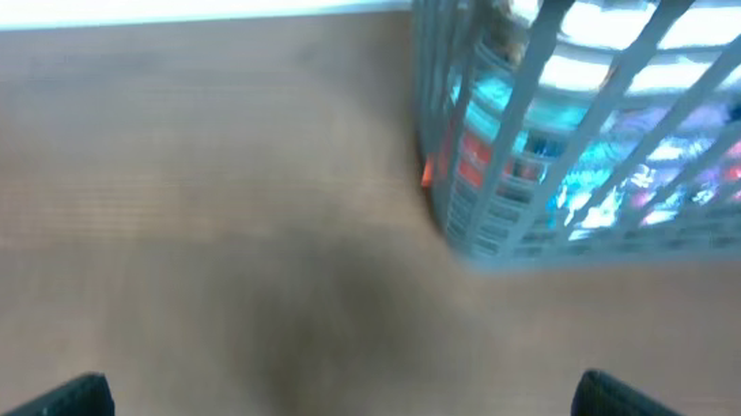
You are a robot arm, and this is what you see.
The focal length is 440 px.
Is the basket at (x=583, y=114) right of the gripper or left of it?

Right, as far as I can tell.

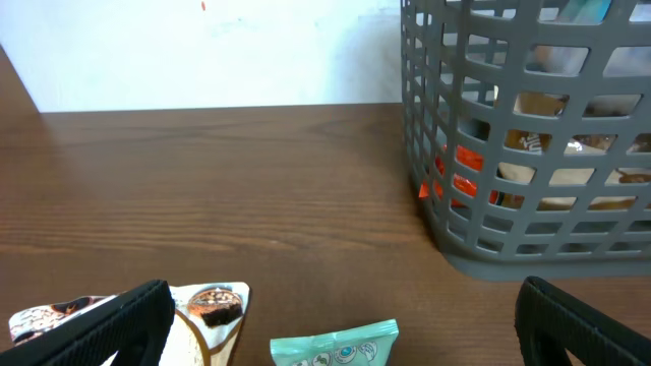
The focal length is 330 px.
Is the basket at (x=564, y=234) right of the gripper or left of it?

Right, as far as I can tell.

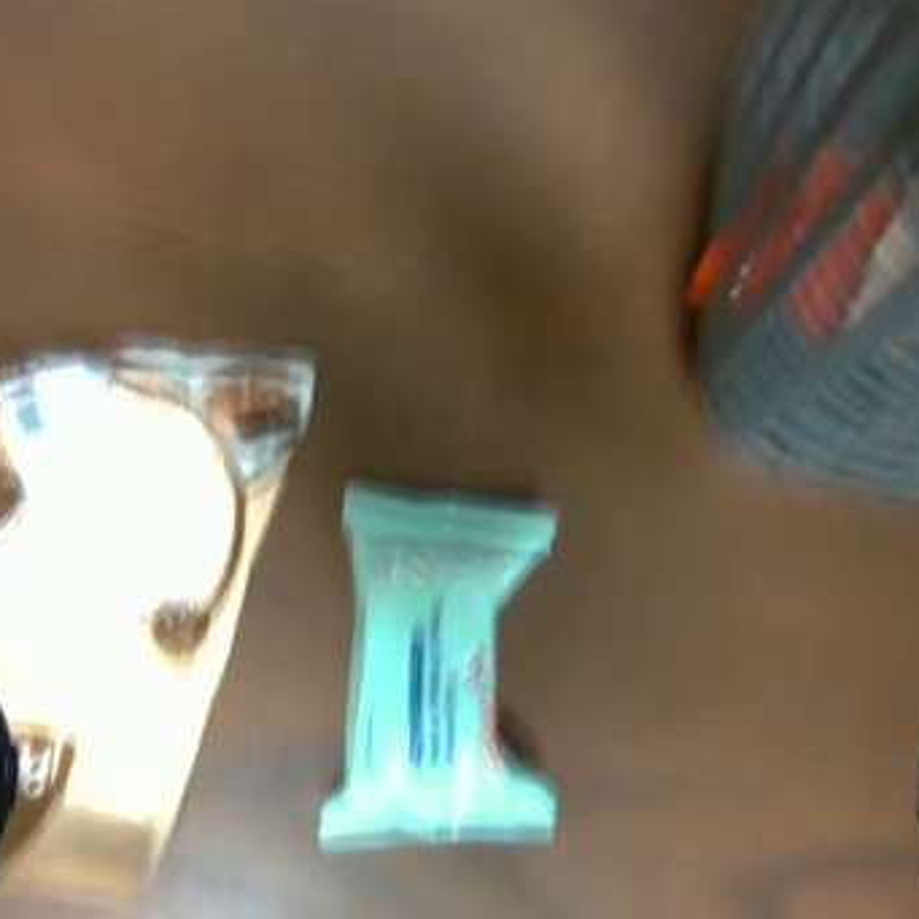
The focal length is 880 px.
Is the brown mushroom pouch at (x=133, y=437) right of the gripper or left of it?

Left, as far as I can tell.

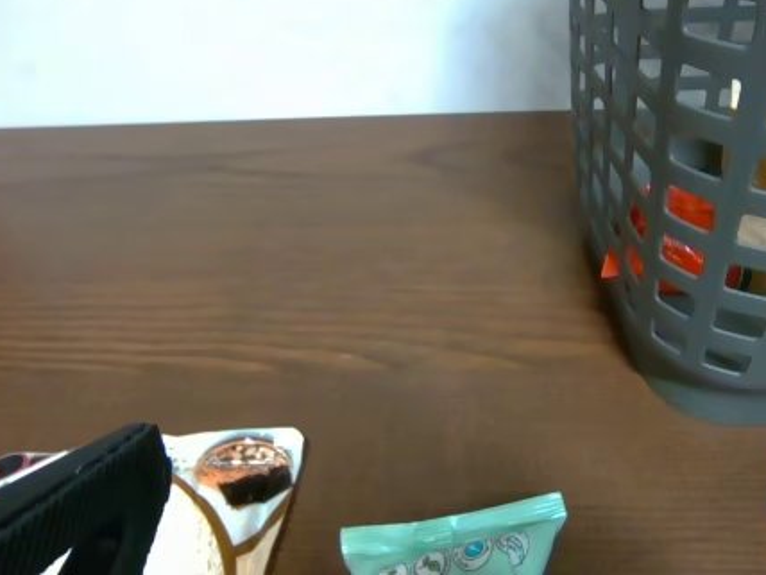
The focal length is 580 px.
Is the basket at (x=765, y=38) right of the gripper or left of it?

Right, as far as I can tell.

